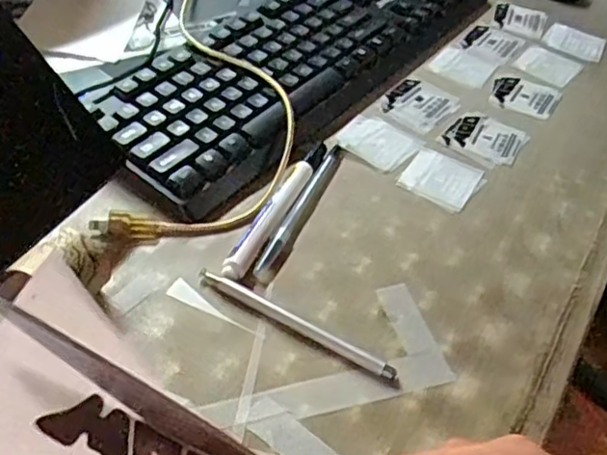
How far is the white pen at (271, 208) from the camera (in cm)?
43.3
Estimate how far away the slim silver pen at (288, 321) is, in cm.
37.5
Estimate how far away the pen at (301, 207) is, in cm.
44.3
